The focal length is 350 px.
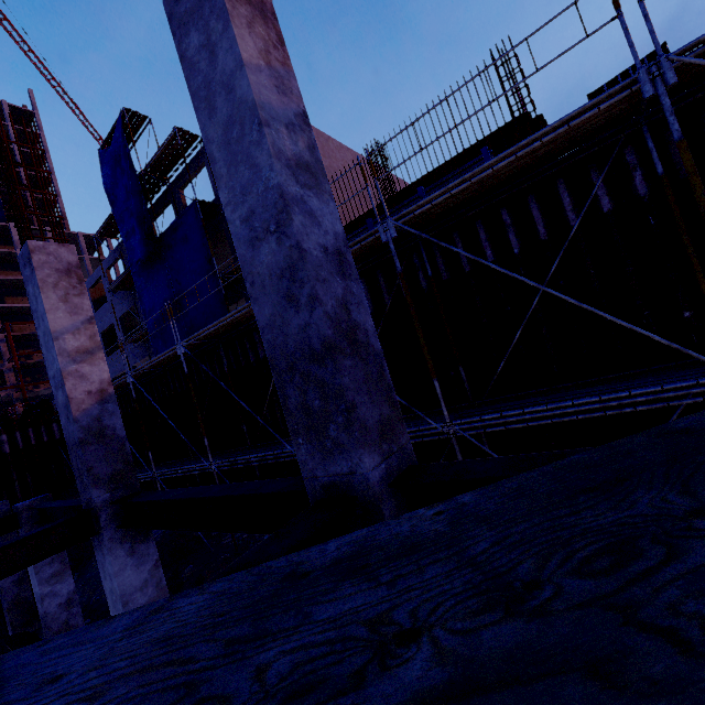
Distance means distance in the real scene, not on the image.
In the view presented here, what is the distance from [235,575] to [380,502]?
93 centimetres

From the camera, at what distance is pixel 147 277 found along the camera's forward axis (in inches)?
833

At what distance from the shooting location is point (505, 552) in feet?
4.05

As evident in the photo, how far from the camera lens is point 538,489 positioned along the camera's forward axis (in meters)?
1.61

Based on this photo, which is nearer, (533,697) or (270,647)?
(533,697)

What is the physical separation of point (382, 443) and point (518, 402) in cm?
494

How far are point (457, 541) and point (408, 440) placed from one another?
1314mm

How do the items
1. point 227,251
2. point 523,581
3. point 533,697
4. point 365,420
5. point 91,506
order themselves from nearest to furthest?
point 533,697, point 523,581, point 365,420, point 91,506, point 227,251

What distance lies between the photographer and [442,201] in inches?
253

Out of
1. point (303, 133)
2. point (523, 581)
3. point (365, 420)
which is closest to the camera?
point (523, 581)

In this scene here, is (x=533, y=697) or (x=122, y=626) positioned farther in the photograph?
(x=122, y=626)

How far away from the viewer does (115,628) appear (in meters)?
1.54

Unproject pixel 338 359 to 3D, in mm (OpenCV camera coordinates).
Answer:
(-90, 47, 2309)

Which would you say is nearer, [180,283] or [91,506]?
[91,506]

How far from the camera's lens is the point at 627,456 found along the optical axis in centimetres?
166

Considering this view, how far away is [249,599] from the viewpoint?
1436 mm

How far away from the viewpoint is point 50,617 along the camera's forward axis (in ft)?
26.0

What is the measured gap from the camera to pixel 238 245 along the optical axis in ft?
8.70

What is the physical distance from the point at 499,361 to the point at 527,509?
631 centimetres

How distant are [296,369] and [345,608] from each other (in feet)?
5.00

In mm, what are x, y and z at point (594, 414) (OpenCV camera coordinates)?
(3515, 905, 5125)

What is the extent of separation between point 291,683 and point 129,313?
33822 millimetres

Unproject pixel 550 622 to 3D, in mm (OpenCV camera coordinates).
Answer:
(505, 691, 900)
